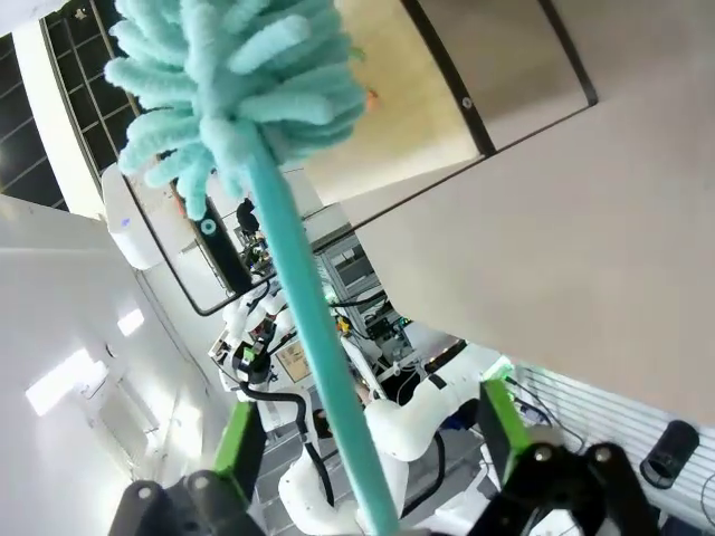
- From this vantage point, how far off is pixel (601, 142)?
(A) 0.114 m
(B) 0.192 m
(C) 0.323 m
- C
- From this vantage point, how far off is pixel (654, 371)?
(A) 0.393 m
(B) 0.214 m
- A
- From this vantage point, how far off is pixel (550, 164)?
(A) 0.215 m
(B) 0.410 m
(C) 0.782 m
- B
- From this vantage point, how far off is pixel (679, 219)?
(A) 0.273 m
(B) 0.176 m
- A
- From this vantage point, how far off is pixel (592, 200)?
(A) 0.379 m
(B) 0.195 m
- A
- From this vantage point, how far off is pixel (688, 220)?
(A) 0.179 m
(B) 0.263 m
- B
- Along the viewing direction, how far away is pixel (629, 392)?
(A) 0.459 m
(B) 0.149 m
(C) 0.085 m
(D) 0.262 m
- A
